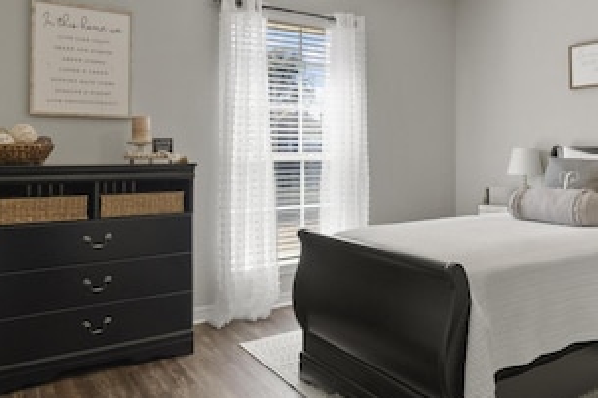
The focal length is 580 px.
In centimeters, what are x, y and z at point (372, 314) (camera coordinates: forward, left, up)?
(249, -32, -48)

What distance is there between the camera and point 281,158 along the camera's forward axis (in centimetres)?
431

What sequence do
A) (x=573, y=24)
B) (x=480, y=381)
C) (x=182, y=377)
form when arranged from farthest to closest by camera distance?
(x=573, y=24) → (x=182, y=377) → (x=480, y=381)

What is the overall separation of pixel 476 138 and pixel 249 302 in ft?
7.69

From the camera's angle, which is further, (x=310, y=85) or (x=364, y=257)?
(x=310, y=85)

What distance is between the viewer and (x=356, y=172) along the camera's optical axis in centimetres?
447

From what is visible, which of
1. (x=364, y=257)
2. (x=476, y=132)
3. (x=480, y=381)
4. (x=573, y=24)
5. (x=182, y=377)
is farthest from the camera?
(x=476, y=132)

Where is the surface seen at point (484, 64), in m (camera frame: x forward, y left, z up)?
(4.72, -1.61, 1.17)

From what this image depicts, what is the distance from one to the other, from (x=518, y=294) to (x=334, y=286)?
2.92 feet

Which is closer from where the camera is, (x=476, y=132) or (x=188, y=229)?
(x=188, y=229)

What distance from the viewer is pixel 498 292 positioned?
2122mm

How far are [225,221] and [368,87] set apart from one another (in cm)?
159

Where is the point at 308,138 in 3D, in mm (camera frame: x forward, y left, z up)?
(4407, -94, 465)

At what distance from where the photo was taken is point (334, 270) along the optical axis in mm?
2775

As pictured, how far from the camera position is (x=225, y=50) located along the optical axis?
3934mm

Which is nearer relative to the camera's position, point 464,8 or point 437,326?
point 437,326

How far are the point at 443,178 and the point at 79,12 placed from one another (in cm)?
312

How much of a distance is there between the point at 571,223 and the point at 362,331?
1.35 m

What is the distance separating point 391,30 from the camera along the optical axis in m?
4.68

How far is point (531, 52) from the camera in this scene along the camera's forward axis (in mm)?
4231

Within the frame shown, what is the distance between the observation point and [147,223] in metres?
3.37

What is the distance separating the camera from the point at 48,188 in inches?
130

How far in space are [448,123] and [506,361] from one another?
3264 mm
